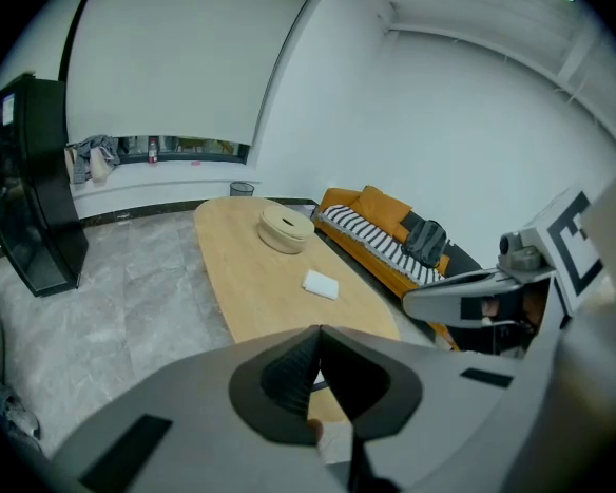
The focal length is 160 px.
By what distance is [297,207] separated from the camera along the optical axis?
2016 millimetres

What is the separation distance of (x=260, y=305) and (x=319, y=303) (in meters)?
0.171

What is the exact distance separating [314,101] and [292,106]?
0.255 meters

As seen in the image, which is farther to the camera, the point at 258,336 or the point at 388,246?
the point at 388,246

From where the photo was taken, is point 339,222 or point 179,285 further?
point 339,222

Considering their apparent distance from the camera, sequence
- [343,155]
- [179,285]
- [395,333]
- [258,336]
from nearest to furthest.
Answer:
[258,336] → [395,333] → [179,285] → [343,155]

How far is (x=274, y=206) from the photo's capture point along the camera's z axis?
0.638 metres

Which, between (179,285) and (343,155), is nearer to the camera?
(179,285)

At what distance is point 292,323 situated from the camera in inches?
14.90

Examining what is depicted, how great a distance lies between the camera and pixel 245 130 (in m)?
1.208

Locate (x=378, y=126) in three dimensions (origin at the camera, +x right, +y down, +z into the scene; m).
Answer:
(0.760, -1.335, 1.419)

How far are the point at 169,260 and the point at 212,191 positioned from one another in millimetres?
723

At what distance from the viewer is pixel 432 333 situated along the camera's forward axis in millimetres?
1068

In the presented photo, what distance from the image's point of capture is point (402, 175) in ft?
4.566

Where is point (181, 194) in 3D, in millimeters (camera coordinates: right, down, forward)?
(-1051, -429, 1106)

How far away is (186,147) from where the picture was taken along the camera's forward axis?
1.160 metres

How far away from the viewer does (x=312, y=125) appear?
1.415 metres

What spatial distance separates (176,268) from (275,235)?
0.748m

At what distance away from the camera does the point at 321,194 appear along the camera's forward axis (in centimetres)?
215.9

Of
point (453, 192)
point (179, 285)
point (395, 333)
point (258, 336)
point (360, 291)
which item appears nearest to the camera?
point (258, 336)

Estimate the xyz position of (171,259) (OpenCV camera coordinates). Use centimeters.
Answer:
(-86.2, 7.8, 83.5)

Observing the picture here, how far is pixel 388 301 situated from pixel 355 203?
3.151 ft

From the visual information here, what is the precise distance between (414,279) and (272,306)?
98.5cm
